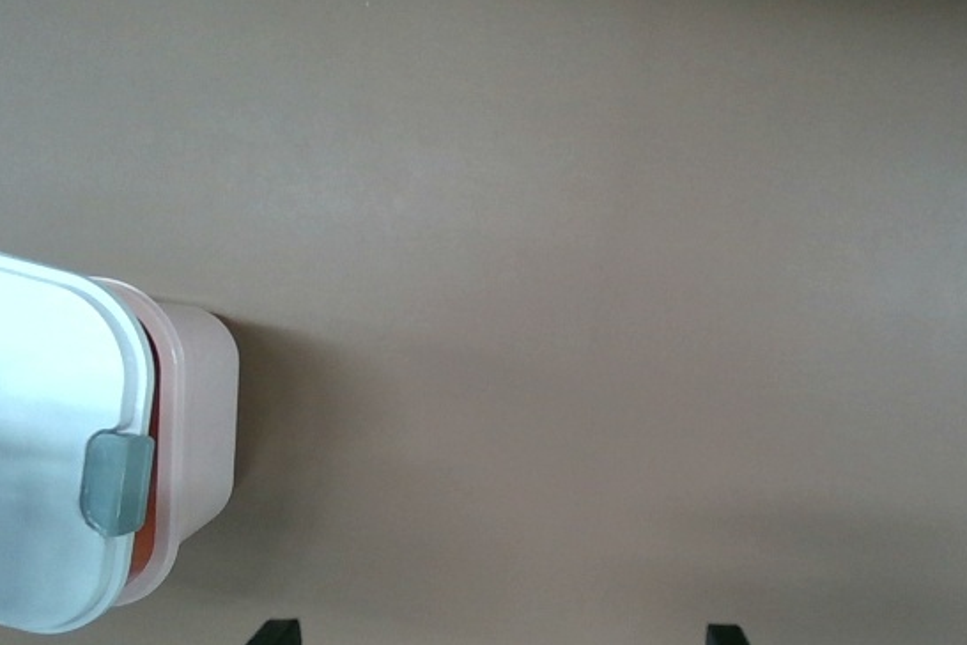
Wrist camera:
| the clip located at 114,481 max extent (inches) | 2.8 |
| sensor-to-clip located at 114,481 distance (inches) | 17.8 |
